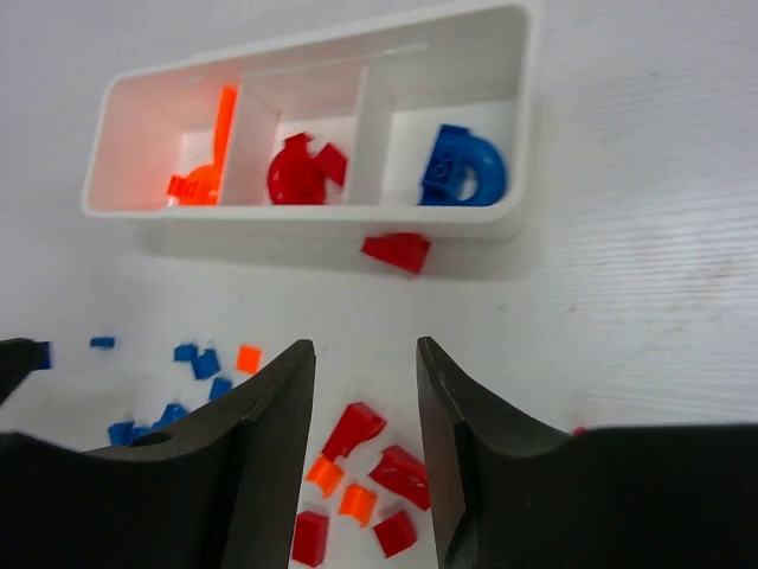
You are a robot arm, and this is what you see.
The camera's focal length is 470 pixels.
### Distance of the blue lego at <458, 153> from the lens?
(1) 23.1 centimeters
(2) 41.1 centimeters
1

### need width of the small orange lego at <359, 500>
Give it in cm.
1.6 centimeters

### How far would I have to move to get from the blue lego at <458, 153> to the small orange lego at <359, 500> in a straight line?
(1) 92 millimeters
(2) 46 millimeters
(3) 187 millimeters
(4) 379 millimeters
3

